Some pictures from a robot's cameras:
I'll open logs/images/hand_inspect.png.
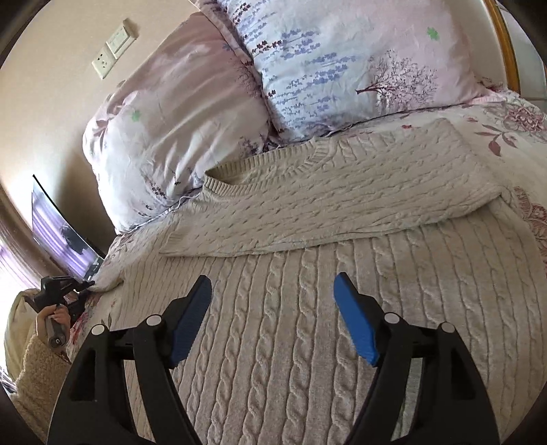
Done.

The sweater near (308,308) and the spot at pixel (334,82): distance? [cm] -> 29.3 cm.
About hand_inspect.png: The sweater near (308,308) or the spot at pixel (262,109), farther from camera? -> The spot at pixel (262,109).
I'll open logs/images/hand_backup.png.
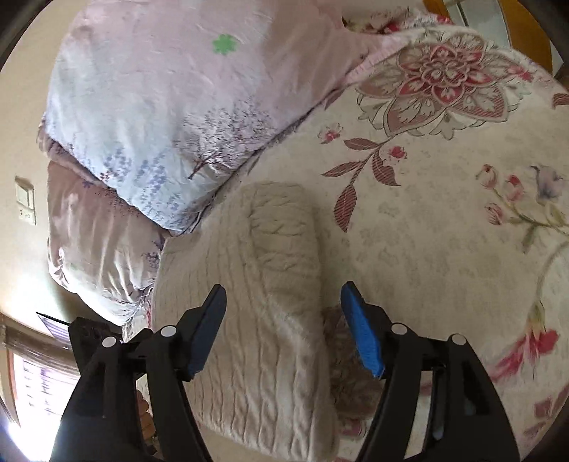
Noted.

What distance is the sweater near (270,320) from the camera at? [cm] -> 12.0 cm.
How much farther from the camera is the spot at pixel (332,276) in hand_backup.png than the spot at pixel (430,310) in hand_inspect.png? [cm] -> 5.7 cm.
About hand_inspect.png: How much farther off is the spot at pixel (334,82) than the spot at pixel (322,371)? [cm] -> 14.7 cm.
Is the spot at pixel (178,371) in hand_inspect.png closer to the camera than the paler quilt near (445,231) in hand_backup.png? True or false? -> False.
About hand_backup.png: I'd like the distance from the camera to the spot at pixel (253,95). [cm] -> 19.2 cm.
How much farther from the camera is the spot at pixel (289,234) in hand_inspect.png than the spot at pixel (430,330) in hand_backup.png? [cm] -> 9.9 cm.
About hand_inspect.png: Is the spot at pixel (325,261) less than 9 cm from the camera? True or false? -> False.
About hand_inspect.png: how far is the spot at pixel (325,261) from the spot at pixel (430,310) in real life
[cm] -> 8.6 cm.
